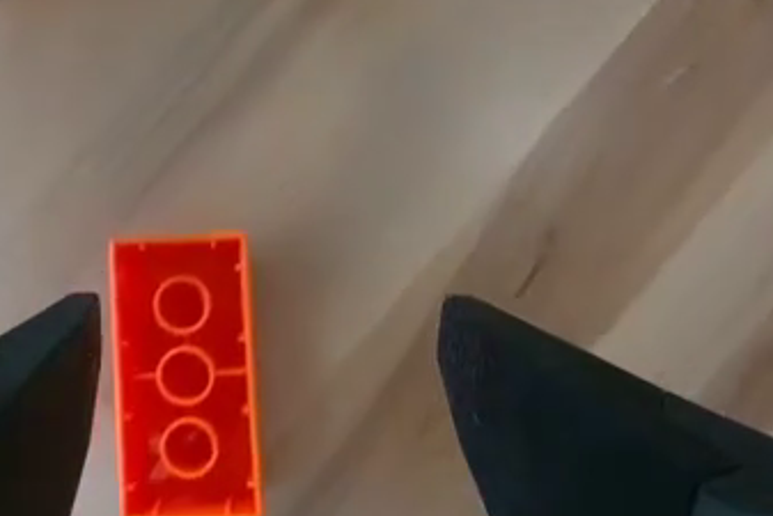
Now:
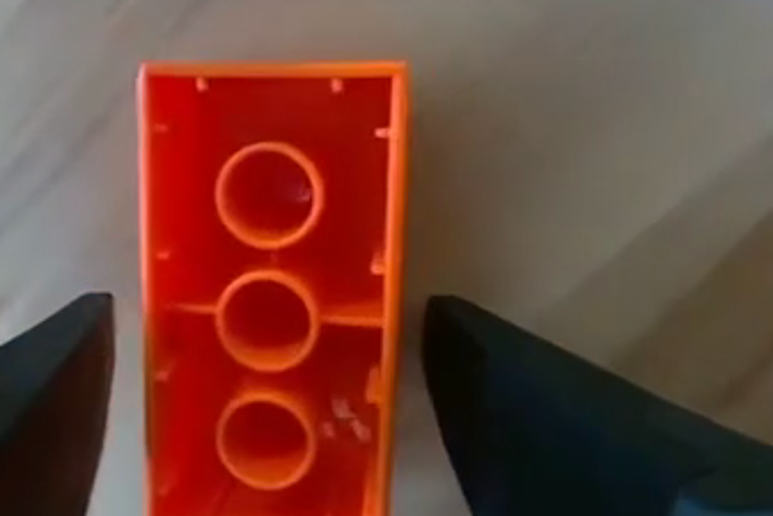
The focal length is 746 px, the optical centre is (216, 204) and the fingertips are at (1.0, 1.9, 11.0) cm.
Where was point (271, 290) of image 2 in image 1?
[187, 357]
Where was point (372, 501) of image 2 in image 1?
[252, 473]
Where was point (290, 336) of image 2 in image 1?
[198, 385]
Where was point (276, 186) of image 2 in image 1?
[185, 299]
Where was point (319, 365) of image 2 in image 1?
[215, 400]
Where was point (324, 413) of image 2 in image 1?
[220, 427]
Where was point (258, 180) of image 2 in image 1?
[175, 296]
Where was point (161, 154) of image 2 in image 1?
[122, 286]
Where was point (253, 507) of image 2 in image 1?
[184, 492]
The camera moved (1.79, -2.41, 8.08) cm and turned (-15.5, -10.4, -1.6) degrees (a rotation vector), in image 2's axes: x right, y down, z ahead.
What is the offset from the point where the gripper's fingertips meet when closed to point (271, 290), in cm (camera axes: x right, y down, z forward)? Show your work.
Same point in image 1: (187, 357)
Lens distortion: small
Corrected for the turn = (187, 357) rotated by (15.5, 10.4, 1.6) degrees = (322, 154)
Disparity in y = 154 − 290 = -136 px
Pixels from centre = 154 − 204 = -50 px
Depth = (focal length × move down − pixels from centre × move ahead) ÷ disparity = (746 × (-2.41) − (-50) × 8.08) ÷ (-136) = (-1797.86 − (-404)) ÷ (-136) = -1393.86 ÷ (-136) = 10.2 cm
Right of the camera = (x − centre x) × depth ÷ focal length = (271 − 216) × 10.2 ÷ 746 = 0.8 cm
Down from the camera = (y − centre y) × depth ÷ focal length = (290 − 204) × 10.2 ÷ 746 = 1.2 cm
From the fingertips = (right, down, depth) − fingertips = (0.8, 1.2, 10.2) − (1.0, 1.9, 11.0) = (-0.2, -0.7, -0.8) cm
Is that point where the fingertips would close? yes
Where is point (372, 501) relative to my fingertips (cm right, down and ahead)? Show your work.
Same point in image 1: (252, 473)
Lens distortion: small
Corrected for the turn = (252, 473) rotated by (15.5, 10.4, 1.6) degrees = (380, 266)
Disparity in y = 266 − 501 = -235 px
Pixels from centre = 266 − 204 = 62 px
Depth = (focal length × move down − pixels from centre × move ahead) ÷ disparity = (746 × (-2.41) − 62 × 8.08) ÷ (-235) = (-1797.86 − 500.96) ÷ (-235) = -2298.82 ÷ (-235) = 9.8 cm
Right of the camera = (x − centre x) × depth ÷ focal length = (372 − 216) × 9.8 ÷ 746 = 2.0 cm
Down from the camera = (y − centre y) × depth ÷ focal length = (501 − 204) × 9.8 ÷ 746 = 3.9 cm
From the fingertips = (right, down, depth) − fingertips = (2.0, 3.9, 9.8) − (1.0, 1.9, 11.0) = (1.0, 2.0, -1.2) cm
Is that point where the fingertips would close? maybe
